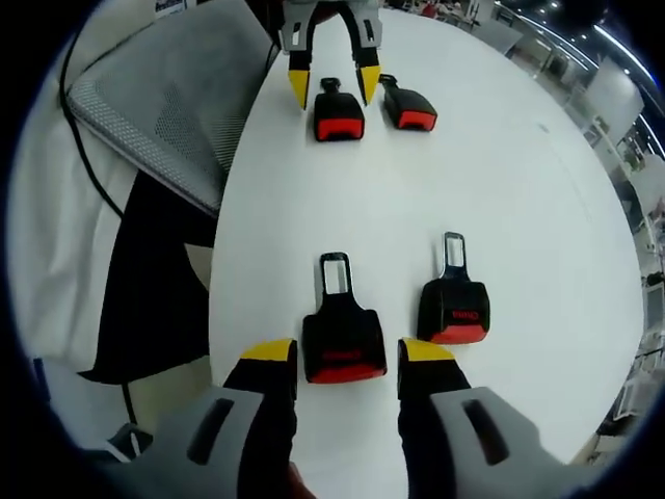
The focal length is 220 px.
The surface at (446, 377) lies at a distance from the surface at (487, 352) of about 0.11 m.
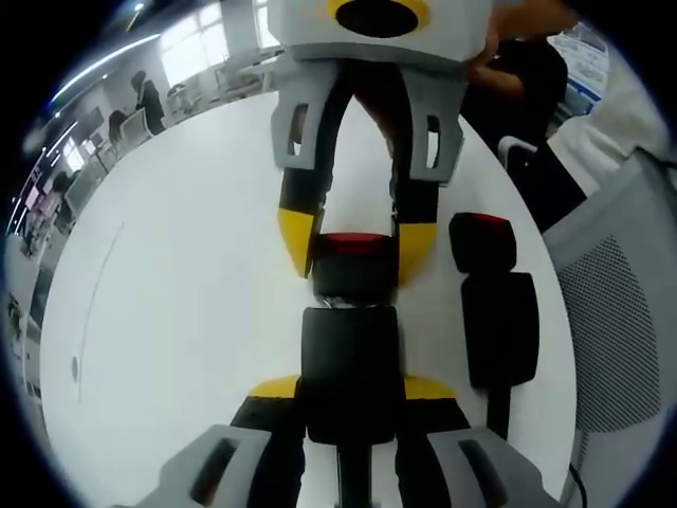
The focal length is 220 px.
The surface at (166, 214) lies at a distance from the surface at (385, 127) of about 0.26 m.
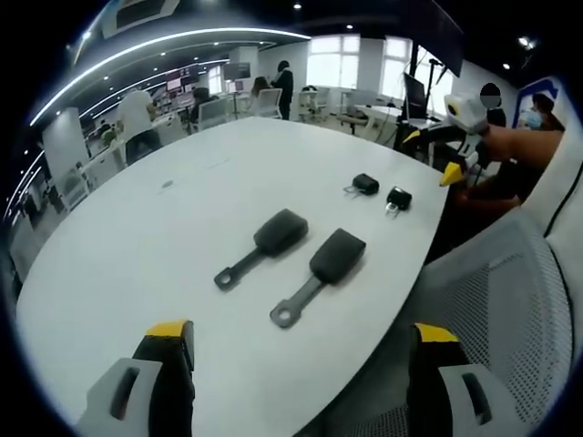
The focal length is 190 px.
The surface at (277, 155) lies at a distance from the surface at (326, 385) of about 0.54 m.
